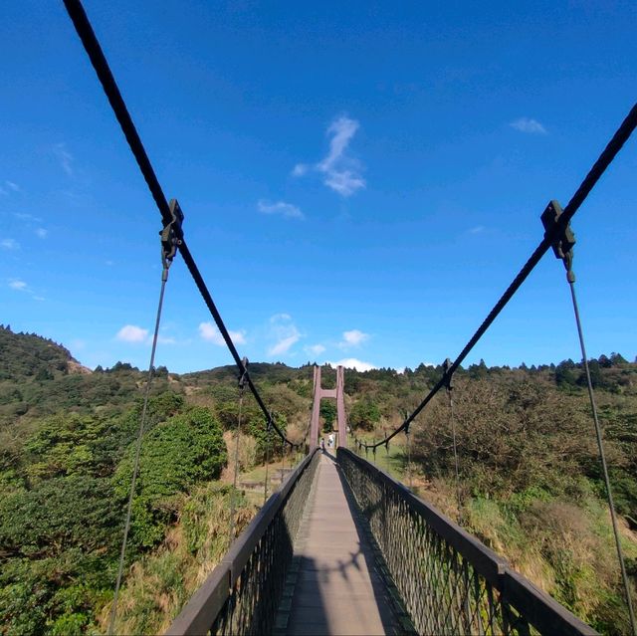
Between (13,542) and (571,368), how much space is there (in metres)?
39.0

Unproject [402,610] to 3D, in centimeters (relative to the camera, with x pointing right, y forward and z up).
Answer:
(52, 237, -180)

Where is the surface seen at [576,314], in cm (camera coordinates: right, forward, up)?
(101, 151, 2)

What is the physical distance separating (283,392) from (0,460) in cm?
1343

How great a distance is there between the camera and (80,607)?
6.44m

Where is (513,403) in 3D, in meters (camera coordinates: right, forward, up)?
(5.26, 10.39, -2.31)

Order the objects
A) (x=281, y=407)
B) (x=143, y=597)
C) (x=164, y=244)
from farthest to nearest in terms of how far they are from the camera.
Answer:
(x=281, y=407) → (x=143, y=597) → (x=164, y=244)

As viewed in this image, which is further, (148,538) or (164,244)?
(148,538)

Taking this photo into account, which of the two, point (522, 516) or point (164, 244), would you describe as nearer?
point (164, 244)

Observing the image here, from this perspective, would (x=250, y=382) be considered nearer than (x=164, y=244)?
No

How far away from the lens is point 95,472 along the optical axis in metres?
12.2

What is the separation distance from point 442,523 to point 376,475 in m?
2.37

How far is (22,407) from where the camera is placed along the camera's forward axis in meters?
28.9

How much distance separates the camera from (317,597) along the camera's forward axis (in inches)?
102

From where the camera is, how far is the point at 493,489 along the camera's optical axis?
864 cm

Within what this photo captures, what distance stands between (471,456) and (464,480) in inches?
28.4

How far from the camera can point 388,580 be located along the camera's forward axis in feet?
9.40

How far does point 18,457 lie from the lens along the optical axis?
14.3 metres

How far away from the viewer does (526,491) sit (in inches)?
330

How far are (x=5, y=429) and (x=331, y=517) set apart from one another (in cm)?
1933

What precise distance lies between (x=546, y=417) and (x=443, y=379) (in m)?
8.19

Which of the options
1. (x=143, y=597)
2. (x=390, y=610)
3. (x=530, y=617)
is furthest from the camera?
(x=143, y=597)

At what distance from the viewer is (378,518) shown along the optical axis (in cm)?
389
